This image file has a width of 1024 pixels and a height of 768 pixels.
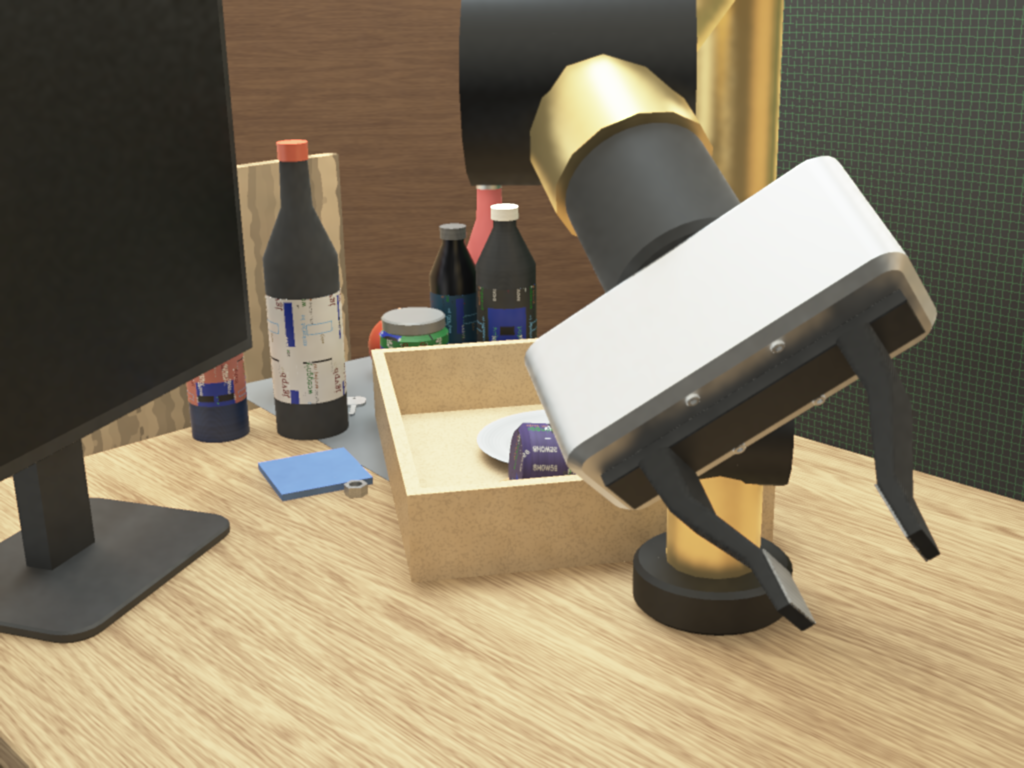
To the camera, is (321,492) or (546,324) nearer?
(321,492)

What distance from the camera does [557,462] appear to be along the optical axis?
1.062 metres

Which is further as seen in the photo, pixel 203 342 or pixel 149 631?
pixel 203 342

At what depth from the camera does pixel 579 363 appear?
458 mm

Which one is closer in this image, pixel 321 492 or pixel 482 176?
pixel 482 176

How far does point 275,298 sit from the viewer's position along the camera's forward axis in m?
1.264

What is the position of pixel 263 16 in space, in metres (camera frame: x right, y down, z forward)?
(-0.733, -1.083, 3.712)

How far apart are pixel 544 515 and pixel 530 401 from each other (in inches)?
15.56

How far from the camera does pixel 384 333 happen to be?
4.532 feet

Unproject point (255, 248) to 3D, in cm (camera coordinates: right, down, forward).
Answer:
(-35.1, -18.5, 172.3)

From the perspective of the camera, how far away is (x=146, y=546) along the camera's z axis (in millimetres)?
1048

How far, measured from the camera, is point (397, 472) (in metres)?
1.069

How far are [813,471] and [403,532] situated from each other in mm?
408

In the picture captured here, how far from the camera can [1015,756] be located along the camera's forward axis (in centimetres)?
76.6

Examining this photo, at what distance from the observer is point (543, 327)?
4.031 meters

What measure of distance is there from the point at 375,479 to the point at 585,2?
2.422ft

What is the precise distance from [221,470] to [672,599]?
519 mm
